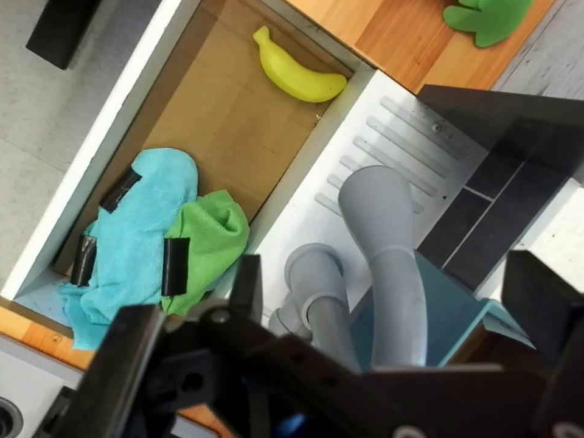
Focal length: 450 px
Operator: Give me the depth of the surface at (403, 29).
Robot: Depth: 32.2 cm.
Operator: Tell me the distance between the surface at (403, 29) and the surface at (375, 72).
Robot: approx 3.5 cm
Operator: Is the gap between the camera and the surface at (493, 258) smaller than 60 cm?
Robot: Yes
